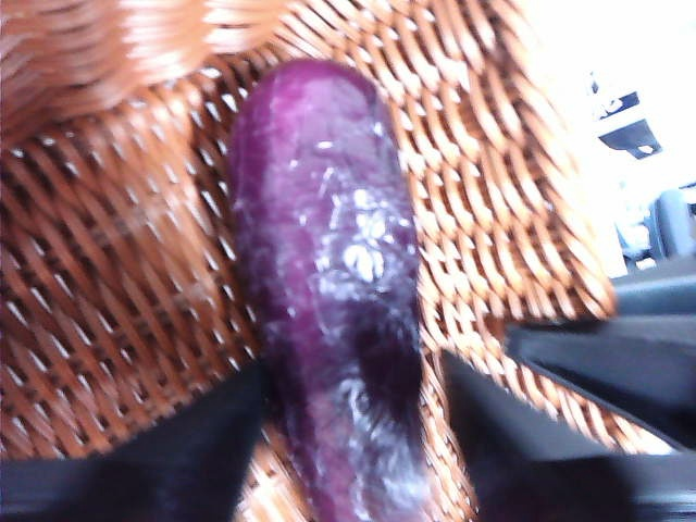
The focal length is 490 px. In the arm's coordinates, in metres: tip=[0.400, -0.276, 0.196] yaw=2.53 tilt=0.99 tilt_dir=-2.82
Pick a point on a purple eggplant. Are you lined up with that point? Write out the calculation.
Purple eggplant: pixel (327, 249)
Where the gripper would land, going straight down: (356, 361)
Gap right in the image ≈ -0.033 m
Gap up in the image ≈ 0.014 m
Image right, in the arm's axes = (cos(yaw), sin(yaw)) = (cos(2.53), sin(2.53)) = (-0.819, 0.574)
Image up, in the arm's axes = (-sin(yaw), cos(yaw)) = (-0.574, -0.819)
Move = gap right × image right + gap up × image up = -0.033 × (-0.819, 0.574) + 0.014 × (-0.574, -0.819) = (0.019, -0.030) m
New position = tip + move = (0.400, -0.276) + (0.019, -0.030) = (0.419, -0.306) m
Length of the move = √(0.019² + (-0.030)²) = 0.036 m
Lined up (within 0.02 m)? 0.036 ≥ 0.02, so no
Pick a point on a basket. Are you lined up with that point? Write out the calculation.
Basket: pixel (126, 318)
Where the gripper would land, going straight down: (356, 361)
Gap right in the image ≈ -0.051 m
Gap up in the image ≈ 0.010 m
Image right, in the arm's axes = (cos(yaw), sin(yaw)) = (cos(2.53), sin(2.53)) = (-0.819, 0.574)
Image up, in the arm's axes = (-sin(yaw), cos(yaw)) = (-0.574, -0.819)
Move = gap right × image right + gap up × image up = -0.051 × (-0.819, 0.574) + 0.010 × (-0.574, -0.819) = (0.036, -0.037) m
New position = tip + move = (0.400, -0.276) + (0.036, -0.037) = (0.436, -0.313) m
Length of the move = √(0.036² + (-0.037)²) = 0.052 m
Lined up (within 0.02 m)? 0.052 ≥ 0.02, so no
